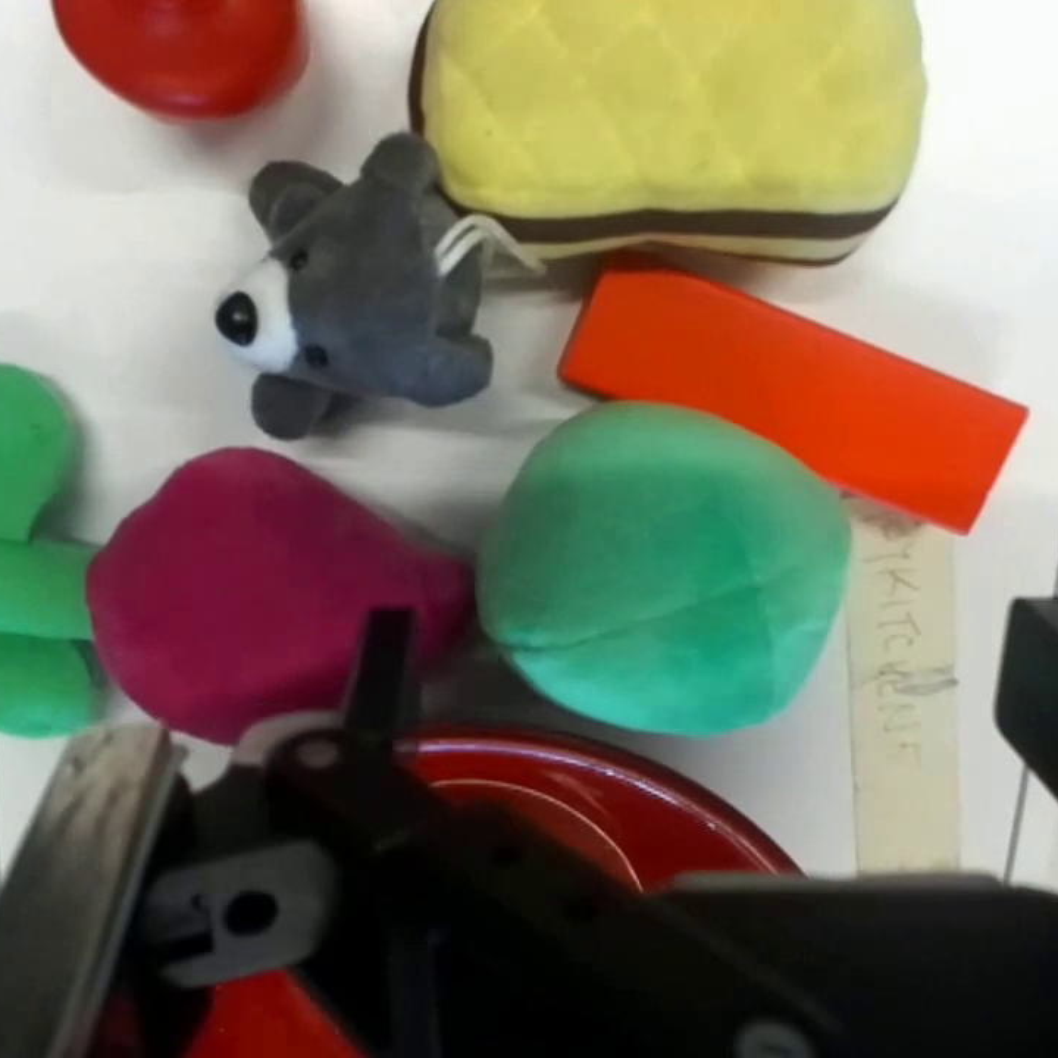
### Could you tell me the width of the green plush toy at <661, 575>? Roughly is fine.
6 cm or so.

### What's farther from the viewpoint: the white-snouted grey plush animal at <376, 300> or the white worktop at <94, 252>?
The white worktop, it's more distant.

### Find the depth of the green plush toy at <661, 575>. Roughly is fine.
17 cm.

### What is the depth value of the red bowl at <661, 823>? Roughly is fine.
Somewhere near 22 cm.

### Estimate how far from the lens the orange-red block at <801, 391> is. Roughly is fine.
Roughly 22 cm.

